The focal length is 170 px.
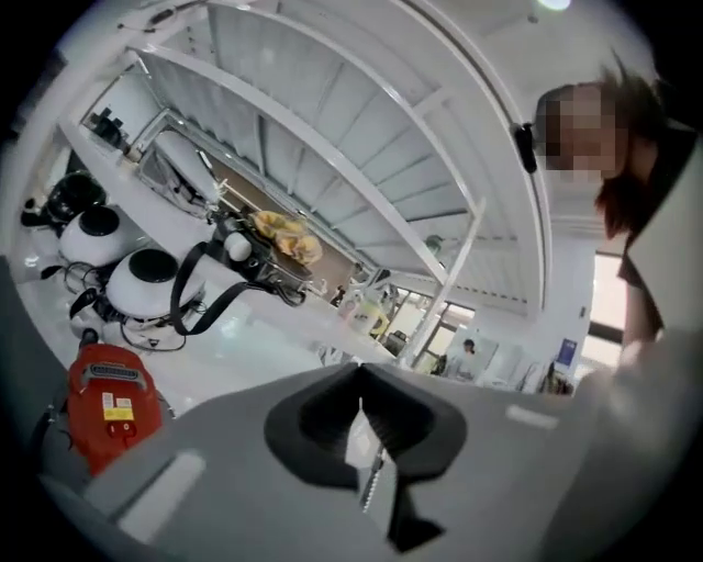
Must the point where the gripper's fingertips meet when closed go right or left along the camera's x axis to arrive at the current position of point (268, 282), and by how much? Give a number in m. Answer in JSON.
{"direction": "left", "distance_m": 0.229}

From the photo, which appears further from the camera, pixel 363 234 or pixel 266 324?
pixel 266 324

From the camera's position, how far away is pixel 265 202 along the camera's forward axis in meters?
4.29

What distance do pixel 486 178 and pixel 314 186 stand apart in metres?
1.83

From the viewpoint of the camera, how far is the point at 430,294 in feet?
15.26

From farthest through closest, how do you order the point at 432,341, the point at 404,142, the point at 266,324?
the point at 432,341
the point at 266,324
the point at 404,142

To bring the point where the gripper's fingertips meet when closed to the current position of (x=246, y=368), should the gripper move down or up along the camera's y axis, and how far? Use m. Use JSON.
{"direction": "down", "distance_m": 0.313}

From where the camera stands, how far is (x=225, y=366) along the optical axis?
19.43 inches

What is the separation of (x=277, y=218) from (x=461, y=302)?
455.3 cm

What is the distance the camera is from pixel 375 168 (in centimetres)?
91.6

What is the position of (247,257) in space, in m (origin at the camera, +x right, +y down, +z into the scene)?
(-0.287, -0.061, 0.387)

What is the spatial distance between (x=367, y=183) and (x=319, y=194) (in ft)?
1.20

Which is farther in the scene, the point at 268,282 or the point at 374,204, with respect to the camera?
the point at 374,204

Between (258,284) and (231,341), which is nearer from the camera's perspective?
(258,284)

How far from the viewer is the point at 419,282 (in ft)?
17.24

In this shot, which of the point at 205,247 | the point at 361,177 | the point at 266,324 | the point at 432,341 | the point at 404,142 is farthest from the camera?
the point at 432,341

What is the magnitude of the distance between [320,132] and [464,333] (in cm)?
394.5

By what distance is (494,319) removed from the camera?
9.540ft

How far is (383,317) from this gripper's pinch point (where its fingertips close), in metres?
0.74

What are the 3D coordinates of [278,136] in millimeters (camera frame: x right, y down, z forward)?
(-273, -503, 434)

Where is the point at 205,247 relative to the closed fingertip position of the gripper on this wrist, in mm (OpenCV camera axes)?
(-354, -130, 188)

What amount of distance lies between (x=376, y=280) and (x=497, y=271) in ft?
9.32

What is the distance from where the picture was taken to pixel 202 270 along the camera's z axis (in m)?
0.30

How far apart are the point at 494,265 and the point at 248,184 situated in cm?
636.6

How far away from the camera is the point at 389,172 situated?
883 mm

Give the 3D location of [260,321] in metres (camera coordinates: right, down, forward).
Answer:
(-0.630, 0.267, 0.982)

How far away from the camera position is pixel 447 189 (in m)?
0.73
